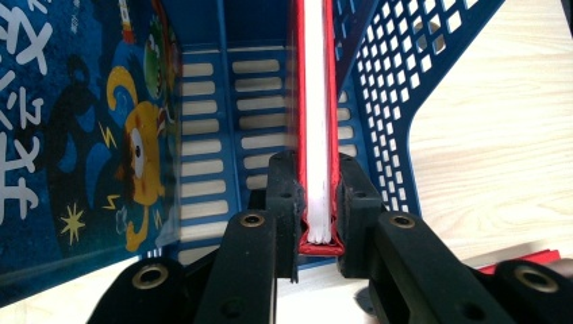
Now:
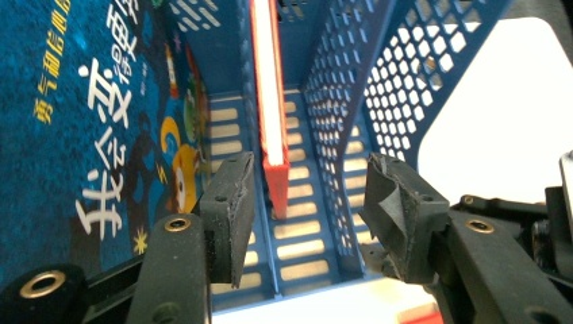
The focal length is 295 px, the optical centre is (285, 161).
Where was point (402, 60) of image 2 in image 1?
[401, 17]
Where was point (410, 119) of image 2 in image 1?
[403, 86]
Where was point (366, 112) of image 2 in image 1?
[356, 77]
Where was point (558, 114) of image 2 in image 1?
[553, 91]
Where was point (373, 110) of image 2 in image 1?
[364, 74]
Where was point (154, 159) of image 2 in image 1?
[96, 119]
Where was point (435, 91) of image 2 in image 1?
[436, 55]
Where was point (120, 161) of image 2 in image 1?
[34, 119]
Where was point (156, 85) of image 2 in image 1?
[97, 23]
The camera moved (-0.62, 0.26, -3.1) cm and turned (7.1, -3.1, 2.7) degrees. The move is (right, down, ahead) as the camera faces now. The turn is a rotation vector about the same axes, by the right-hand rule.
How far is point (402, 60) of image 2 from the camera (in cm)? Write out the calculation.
In image 1: (401, 17)
Lens distortion: small
Corrected for the turn = (401, 17) rotated by (-7.1, 3.1, -2.7) degrees = (407, 52)
Shift in y = 52 − 60 = -8 px, too small to triangulate
Depth ≈ 30.6 cm
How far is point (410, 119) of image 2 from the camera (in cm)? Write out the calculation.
In image 1: (403, 86)
Lens distortion: small
Corrected for the turn = (403, 86) rotated by (-7.1, 3.1, -2.7) degrees = (416, 117)
Shift in x = 416 − 410 = 6 px, too small to triangulate
Depth ≈ 30.7 cm
